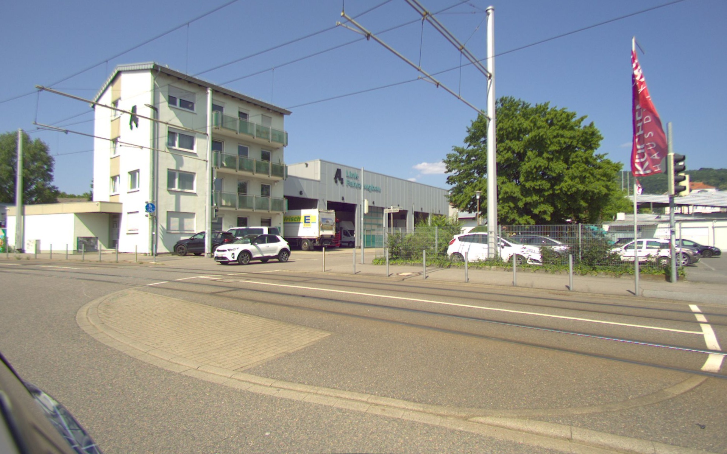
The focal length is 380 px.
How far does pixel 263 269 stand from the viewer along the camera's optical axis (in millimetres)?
16397

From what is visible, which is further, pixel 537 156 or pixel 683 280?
pixel 537 156

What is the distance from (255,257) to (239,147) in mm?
13761

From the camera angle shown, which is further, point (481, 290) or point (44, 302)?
point (481, 290)

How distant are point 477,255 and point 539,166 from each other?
45.5 feet

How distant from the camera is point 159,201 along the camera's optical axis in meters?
24.6

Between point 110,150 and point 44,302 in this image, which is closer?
point 44,302

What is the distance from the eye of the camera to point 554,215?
29.4 metres

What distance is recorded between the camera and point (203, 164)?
27040 millimetres

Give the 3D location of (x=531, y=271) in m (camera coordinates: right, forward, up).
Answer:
(5.93, 12.88, -1.52)

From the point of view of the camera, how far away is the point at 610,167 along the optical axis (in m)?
27.3

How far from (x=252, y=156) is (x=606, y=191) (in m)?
26.2

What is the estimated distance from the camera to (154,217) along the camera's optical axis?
23.6 m

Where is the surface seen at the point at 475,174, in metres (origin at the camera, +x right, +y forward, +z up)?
(9.93, 31.78, 4.21)

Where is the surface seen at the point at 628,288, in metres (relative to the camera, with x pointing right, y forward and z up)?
(7.03, 9.80, -1.58)

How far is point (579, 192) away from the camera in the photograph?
25174 millimetres

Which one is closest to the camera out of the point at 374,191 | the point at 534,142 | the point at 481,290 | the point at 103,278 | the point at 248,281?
the point at 481,290

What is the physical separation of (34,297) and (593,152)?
3044cm

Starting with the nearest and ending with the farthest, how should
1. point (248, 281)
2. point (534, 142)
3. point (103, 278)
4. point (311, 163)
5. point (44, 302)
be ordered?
point (44, 302), point (248, 281), point (103, 278), point (534, 142), point (311, 163)

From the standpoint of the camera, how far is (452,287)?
10.9 meters

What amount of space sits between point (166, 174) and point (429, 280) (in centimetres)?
2054

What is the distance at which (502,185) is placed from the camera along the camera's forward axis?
2768 centimetres

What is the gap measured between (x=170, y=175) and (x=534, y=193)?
991 inches
